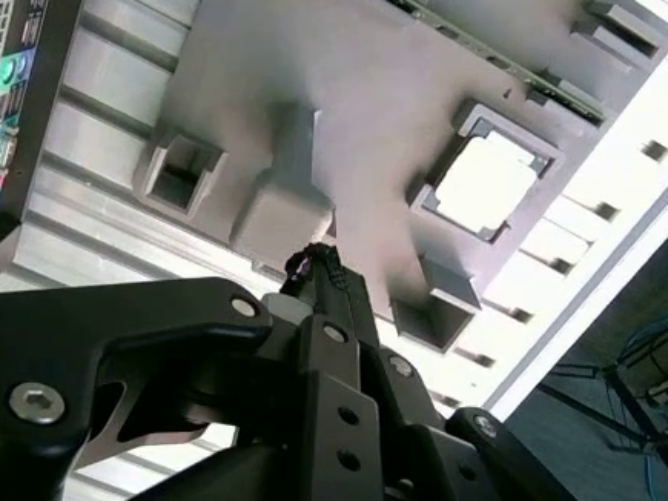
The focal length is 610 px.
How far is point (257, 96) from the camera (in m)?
0.322
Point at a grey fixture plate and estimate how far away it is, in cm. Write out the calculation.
Location: (281, 37)
Opposite edges: (198, 13), (568, 179)
Apparent size = sqrt((568 - 198)^2 + (179 - 13)^2) = 406 px
Real size: about 21.7 cm
Distance from the camera = focal length * real size / apparent size = 610 * 21.7 / 406 = 32.6 cm
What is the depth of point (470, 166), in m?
0.320
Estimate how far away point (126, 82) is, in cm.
32.5
